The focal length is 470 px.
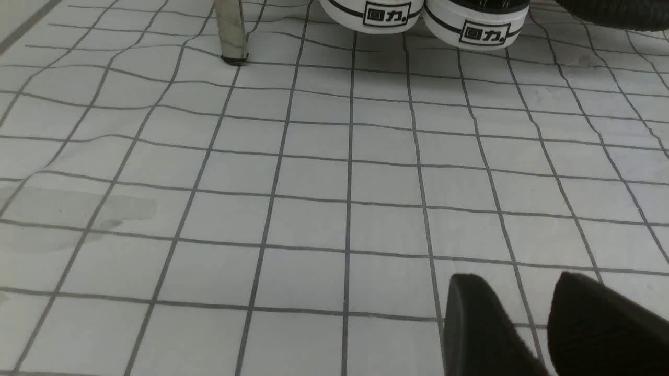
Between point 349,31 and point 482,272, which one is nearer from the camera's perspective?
point 482,272

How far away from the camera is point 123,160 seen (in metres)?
0.304

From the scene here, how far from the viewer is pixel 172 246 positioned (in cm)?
26.0

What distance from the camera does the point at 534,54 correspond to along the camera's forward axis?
1.462 feet

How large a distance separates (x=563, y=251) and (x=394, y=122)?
14.8 centimetres

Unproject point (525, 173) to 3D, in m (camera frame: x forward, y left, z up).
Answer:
(0.327, -0.130, 0.014)

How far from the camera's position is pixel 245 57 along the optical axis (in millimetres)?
399

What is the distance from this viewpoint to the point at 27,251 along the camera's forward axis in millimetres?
249

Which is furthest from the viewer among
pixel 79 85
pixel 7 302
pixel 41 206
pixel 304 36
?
pixel 304 36

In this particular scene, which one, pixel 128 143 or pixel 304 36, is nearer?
pixel 128 143

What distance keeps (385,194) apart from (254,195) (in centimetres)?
8.3

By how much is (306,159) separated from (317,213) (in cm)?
5.1

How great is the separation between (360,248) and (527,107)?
0.688ft

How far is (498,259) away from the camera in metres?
0.271

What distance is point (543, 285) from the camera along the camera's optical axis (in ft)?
0.854

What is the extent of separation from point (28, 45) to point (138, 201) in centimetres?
22.3

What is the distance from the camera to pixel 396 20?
0.336 metres

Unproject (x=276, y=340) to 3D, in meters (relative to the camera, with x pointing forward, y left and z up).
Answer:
(0.225, 0.029, -0.070)

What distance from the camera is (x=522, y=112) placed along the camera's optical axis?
0.379 metres

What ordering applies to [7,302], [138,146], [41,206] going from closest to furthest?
[7,302] → [41,206] → [138,146]

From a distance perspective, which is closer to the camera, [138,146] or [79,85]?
[138,146]

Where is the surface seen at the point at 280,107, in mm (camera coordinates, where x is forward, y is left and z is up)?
(360, 43, 66)
